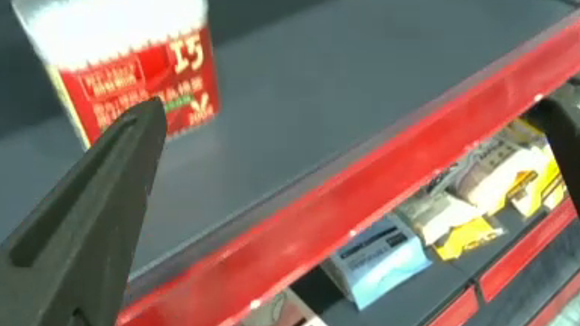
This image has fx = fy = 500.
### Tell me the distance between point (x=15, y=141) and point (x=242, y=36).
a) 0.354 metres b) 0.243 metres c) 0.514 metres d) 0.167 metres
d) 0.167 metres

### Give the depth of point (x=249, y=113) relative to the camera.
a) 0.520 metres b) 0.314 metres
b) 0.314 metres

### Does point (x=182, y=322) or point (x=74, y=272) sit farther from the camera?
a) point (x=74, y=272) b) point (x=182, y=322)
b) point (x=182, y=322)

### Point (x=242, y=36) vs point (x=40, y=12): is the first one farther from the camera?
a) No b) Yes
b) Yes

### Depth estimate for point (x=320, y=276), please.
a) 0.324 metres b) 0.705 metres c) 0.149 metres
b) 0.705 metres

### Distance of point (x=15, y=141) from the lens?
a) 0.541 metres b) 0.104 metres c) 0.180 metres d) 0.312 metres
d) 0.312 metres

